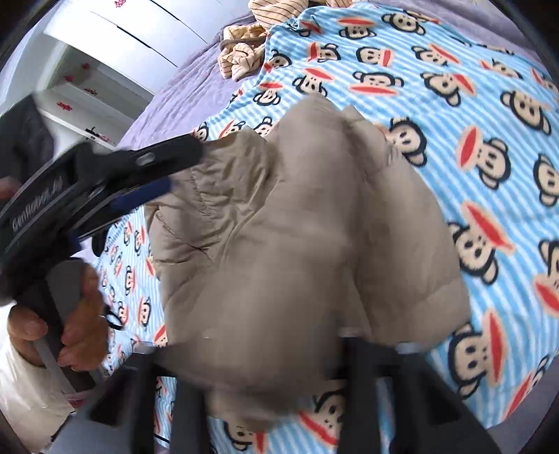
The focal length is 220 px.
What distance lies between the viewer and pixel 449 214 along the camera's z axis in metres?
0.164

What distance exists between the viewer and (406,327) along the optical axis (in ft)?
0.488

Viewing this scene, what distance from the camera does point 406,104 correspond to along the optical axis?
0.200 m

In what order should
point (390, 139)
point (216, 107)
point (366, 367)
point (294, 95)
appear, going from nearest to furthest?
point (366, 367), point (390, 139), point (294, 95), point (216, 107)

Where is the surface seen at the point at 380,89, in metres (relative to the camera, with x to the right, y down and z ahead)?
(0.153, -0.215, 0.224)

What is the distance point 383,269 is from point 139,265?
53.1cm

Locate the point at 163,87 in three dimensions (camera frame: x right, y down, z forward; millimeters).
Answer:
(-704, -965, 977)

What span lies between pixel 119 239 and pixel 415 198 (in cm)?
77.8

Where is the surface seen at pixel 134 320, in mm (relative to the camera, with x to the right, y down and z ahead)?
(-340, 201, 414)

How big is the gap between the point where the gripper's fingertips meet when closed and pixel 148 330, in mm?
392

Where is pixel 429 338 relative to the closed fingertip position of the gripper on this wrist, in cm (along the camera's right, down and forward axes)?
(13.5, 5.2, 0.7)

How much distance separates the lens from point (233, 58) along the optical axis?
44.6cm

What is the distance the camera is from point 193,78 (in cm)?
75.4

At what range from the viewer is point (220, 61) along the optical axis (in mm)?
501

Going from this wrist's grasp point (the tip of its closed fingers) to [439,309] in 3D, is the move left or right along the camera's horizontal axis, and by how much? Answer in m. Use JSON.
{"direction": "right", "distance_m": 0.142}

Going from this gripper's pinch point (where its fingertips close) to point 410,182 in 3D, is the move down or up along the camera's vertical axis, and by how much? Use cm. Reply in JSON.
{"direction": "up", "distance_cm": 9.0}

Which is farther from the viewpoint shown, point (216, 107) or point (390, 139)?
point (216, 107)

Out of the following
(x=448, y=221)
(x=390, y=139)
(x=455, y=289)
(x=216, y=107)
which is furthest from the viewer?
(x=216, y=107)

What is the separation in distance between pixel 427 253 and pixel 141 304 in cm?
52.9

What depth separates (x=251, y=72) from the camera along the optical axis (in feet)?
1.525

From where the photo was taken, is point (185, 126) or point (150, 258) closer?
point (150, 258)

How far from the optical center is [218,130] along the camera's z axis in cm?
45.5

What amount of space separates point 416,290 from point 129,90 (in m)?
4.795

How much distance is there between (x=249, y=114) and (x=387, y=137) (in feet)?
0.990

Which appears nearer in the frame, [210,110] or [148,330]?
[148,330]

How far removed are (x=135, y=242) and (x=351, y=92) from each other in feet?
2.022

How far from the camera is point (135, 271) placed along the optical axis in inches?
18.40
